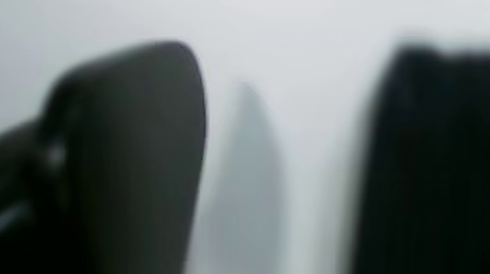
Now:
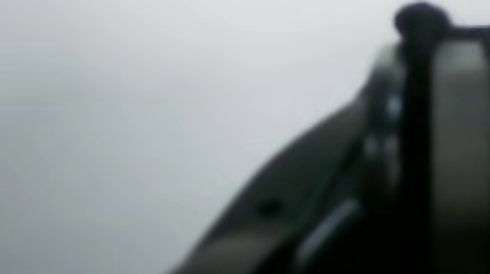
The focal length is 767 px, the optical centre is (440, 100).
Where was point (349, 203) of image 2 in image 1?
on the gripper
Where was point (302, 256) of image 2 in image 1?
on the gripper
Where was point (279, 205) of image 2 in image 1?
on the gripper
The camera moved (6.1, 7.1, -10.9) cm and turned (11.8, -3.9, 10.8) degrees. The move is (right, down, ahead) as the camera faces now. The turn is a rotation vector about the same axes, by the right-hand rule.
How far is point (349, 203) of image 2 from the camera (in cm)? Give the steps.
In image 1: it moves with the camera, so can't triangulate
Estimated depth ≈ 8.9 cm
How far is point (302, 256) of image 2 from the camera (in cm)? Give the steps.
In image 1: it moves with the camera, so can't triangulate
Estimated depth ≈ 8.3 cm
